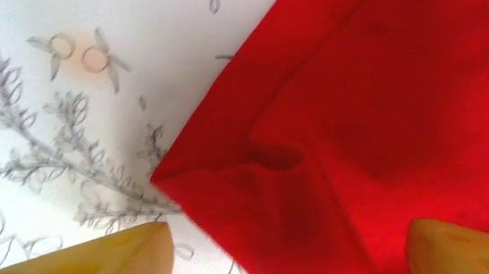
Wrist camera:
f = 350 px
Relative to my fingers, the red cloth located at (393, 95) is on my right.
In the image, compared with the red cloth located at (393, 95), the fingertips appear lower.
